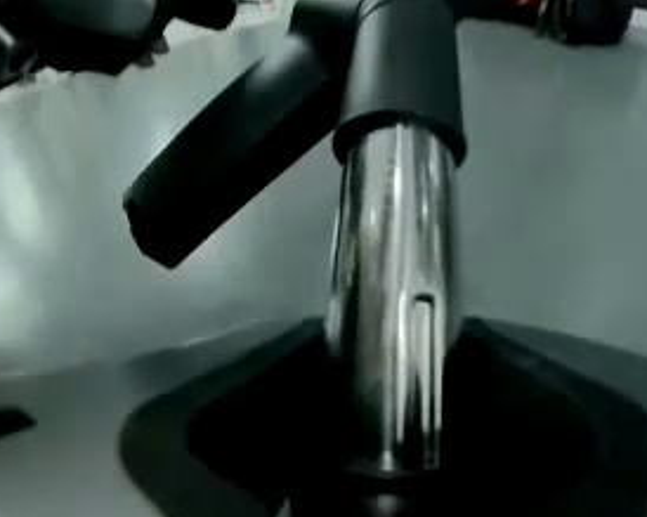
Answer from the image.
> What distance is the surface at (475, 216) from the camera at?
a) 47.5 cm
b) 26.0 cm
a) 47.5 cm
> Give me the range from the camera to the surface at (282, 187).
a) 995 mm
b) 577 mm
b) 577 mm
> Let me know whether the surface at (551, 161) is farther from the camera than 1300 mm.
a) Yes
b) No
b) No
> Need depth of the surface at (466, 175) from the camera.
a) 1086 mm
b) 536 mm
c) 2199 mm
b) 536 mm
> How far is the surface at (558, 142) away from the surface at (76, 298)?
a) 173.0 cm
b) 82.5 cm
b) 82.5 cm
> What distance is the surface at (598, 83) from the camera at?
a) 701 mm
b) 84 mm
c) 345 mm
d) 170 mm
a) 701 mm
